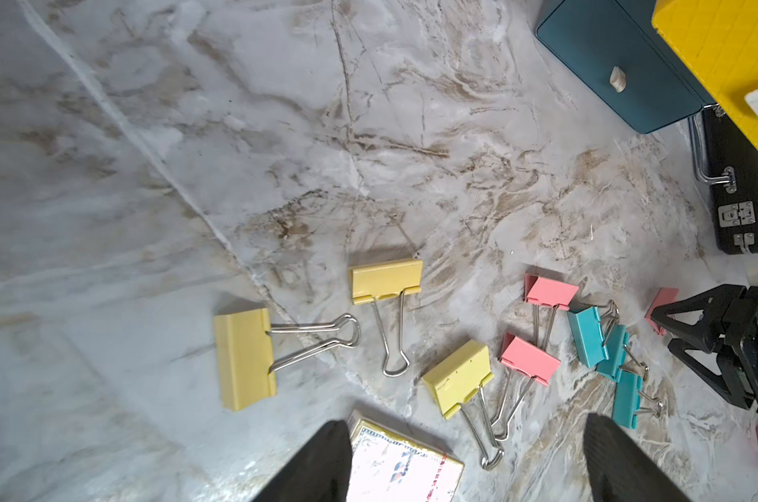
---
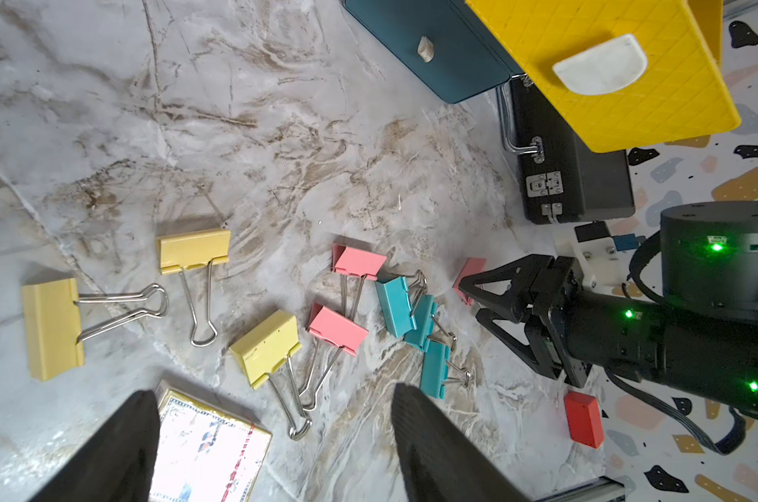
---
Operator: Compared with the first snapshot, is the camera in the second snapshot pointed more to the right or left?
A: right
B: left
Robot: A
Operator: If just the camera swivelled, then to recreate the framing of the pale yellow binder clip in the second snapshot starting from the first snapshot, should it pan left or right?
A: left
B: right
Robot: B
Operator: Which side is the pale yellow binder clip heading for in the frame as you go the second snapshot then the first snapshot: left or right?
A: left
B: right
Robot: B
